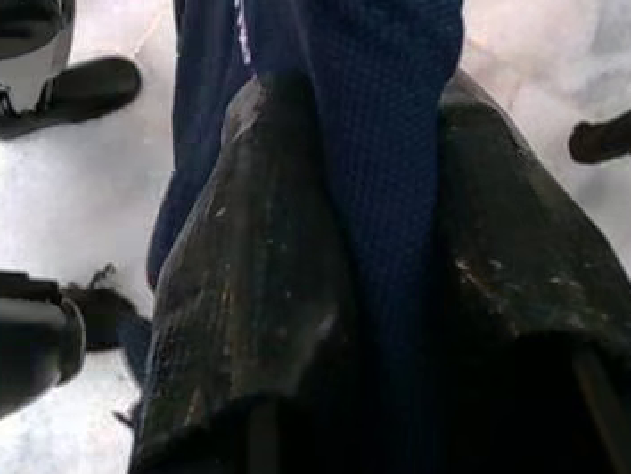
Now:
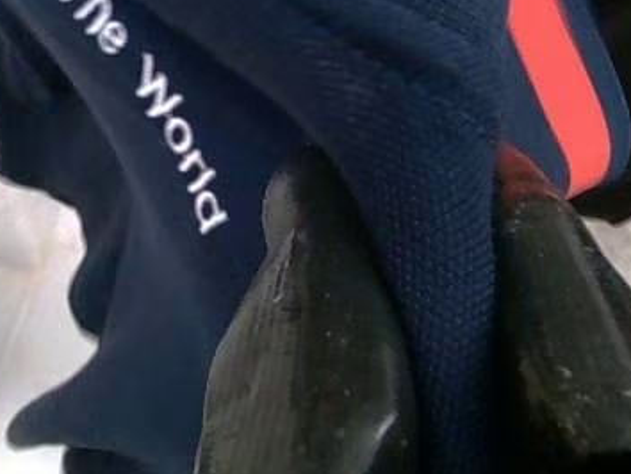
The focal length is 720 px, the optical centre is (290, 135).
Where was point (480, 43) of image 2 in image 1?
on the gripper
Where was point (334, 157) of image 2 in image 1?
on the gripper
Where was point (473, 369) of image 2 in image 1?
on the gripper
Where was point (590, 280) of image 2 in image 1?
on the gripper
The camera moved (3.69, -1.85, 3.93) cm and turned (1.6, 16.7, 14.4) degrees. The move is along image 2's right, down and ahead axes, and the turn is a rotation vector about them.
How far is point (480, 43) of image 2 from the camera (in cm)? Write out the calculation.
Same point in image 1: it moves with the camera, so can't triangulate
Estimated depth ≈ 7.0 cm
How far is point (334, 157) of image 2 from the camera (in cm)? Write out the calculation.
Same point in image 1: it moves with the camera, so can't triangulate
Estimated depth ≈ 7.1 cm
